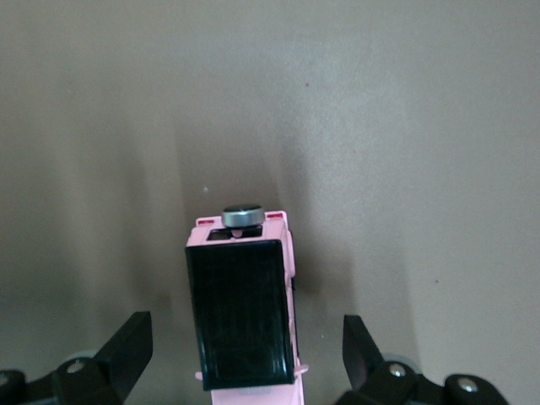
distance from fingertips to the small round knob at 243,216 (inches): 2.2
